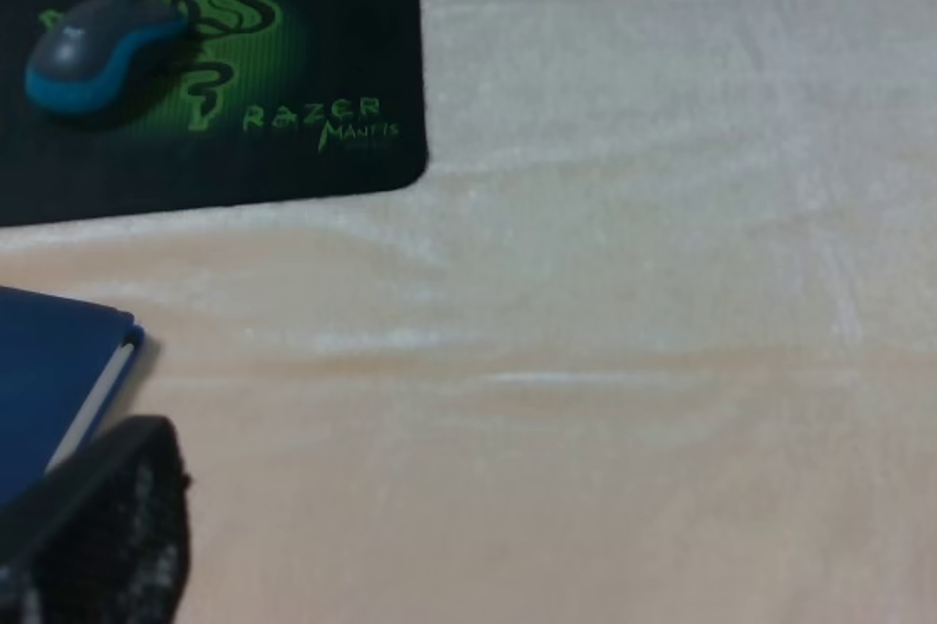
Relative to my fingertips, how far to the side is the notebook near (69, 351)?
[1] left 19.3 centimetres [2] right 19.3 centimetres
1
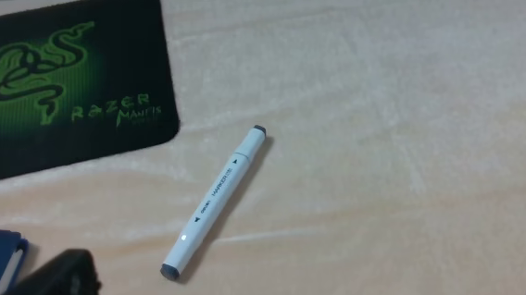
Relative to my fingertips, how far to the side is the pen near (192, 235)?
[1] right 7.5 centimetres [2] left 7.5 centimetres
2
